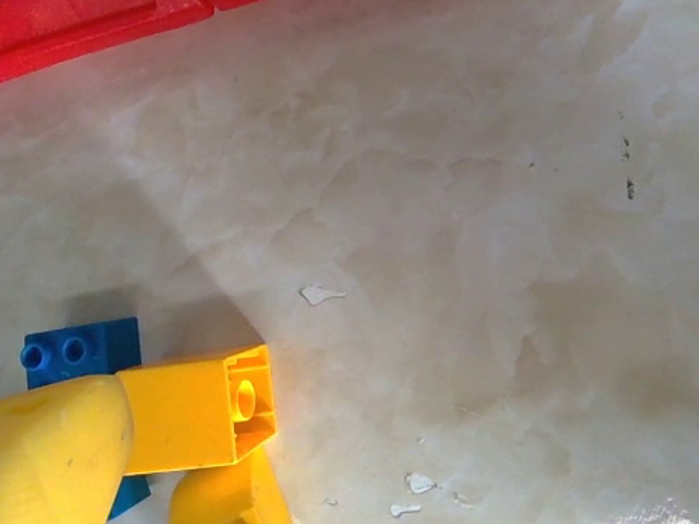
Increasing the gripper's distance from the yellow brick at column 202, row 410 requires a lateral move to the right.
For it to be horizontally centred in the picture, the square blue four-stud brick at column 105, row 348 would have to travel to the right.
